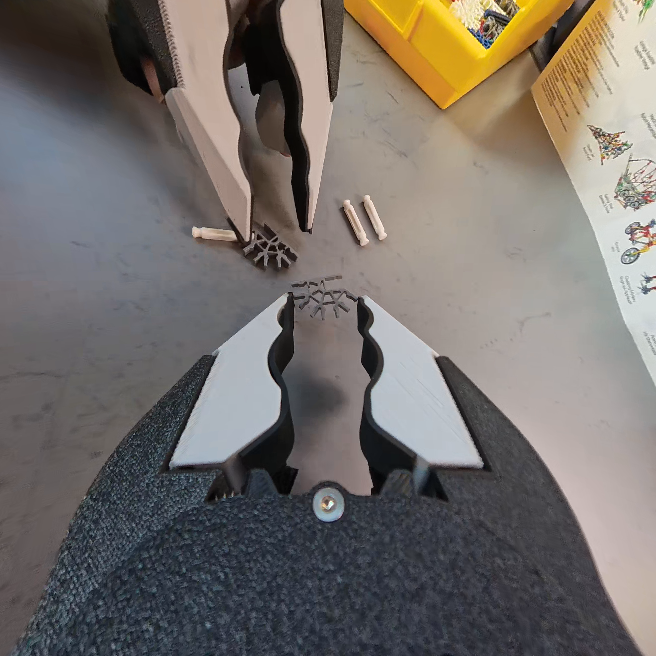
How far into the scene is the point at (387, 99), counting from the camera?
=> Approximately 9.4 inches
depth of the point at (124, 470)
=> Approximately 2.4 inches
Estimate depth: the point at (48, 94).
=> Approximately 6.0 inches
